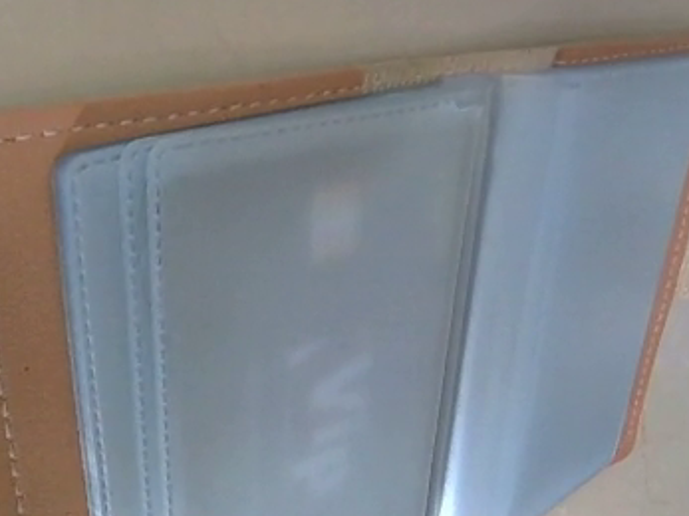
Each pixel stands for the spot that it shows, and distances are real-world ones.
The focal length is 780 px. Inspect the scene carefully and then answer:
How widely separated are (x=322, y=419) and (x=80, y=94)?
58mm

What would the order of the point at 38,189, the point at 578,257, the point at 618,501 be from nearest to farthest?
1. the point at 38,189
2. the point at 578,257
3. the point at 618,501

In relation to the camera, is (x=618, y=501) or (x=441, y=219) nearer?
(x=441, y=219)

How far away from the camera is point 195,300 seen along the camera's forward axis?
0.09 m

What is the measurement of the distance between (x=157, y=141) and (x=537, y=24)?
0.254ft

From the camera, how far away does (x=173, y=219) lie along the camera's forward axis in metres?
0.09

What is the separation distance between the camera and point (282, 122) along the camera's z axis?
0.322 ft

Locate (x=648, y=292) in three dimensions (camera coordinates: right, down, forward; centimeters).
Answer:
(6.6, 0.8, 17.9)

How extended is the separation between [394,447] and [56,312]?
0.07 metres

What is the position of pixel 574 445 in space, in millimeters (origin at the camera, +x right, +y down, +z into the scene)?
(51, 42, 178)

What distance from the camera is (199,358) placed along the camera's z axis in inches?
3.83

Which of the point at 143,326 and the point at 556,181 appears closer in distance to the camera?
the point at 143,326

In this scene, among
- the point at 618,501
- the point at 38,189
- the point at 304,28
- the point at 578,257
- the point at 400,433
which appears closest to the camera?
the point at 38,189

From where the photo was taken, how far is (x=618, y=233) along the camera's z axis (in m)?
0.16

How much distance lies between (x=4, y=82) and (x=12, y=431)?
0.132ft

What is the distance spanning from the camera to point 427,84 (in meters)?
0.12

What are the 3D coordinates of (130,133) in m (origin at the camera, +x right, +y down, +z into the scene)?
(-0.025, -0.014, 0.089)

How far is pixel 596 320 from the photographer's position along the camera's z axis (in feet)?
0.54

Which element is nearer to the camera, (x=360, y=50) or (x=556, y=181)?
(x=360, y=50)

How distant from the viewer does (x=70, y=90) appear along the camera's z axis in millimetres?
87

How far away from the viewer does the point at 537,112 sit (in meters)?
0.13

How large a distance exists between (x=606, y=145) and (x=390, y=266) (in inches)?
2.16

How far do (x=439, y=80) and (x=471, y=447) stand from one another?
68 millimetres
